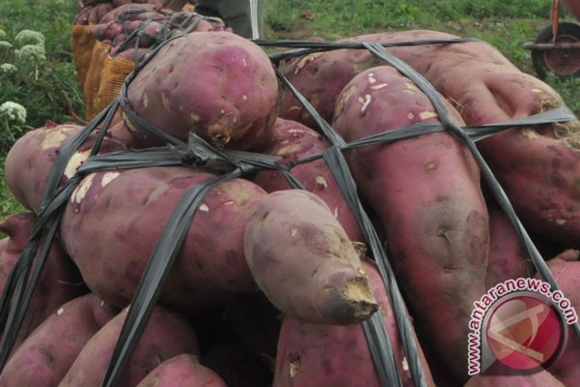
Q: Could you work out the distance between the woven orange sack at column 81, row 50 and the yellow woven mesh bag at column 94, row 77? In metres, please. Format: JSON
A: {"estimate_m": 0.26}
Q: Point column 467, row 65 is how far from point column 294, row 223? In metres, please. Format: JSON
A: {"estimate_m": 0.61}
Q: Checking: how far is the yellow woven mesh bag at column 94, row 77 from my camera right now? In metres, please. Format: JSON
A: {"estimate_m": 3.50}
